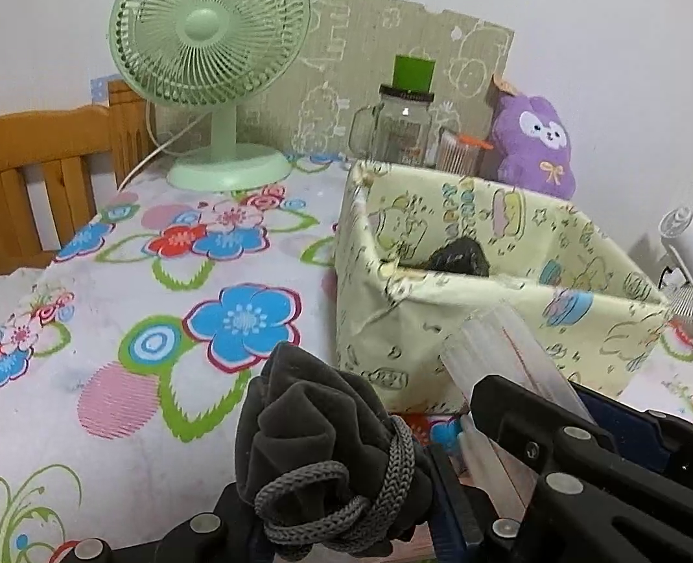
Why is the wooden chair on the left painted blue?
It isn't blue; it's an orange-brown wood colour.

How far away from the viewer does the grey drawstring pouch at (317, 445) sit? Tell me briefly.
Depth: 7.8 cm.

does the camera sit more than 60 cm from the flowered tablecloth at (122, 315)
No.

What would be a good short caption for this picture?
Gripper holding a pouch over a floral table

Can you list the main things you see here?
Fan, basket, grey pouch, glass jar, purple plush toy, toothpick-like container, wooden chair, flowered tablecloth

